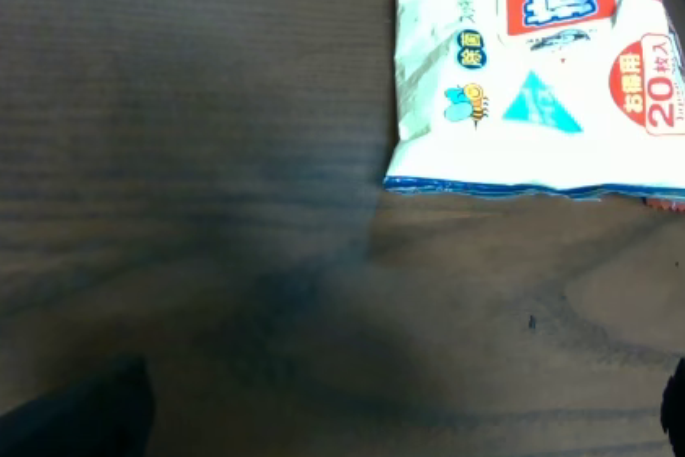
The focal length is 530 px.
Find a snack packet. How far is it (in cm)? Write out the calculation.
Position in the image: (544, 106)
Endpoints: (397, 44), (680, 56)
Size in pixels = √((680 - 397)² + (56 - 44)²) = 283 px
Real size ≈ 10.7 cm
Distance = focal length · real size / size in pixels = 530 · 10.7 / 283 = 20.0 cm
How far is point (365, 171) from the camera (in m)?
0.20
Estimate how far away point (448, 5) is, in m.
0.21
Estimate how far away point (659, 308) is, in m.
0.21
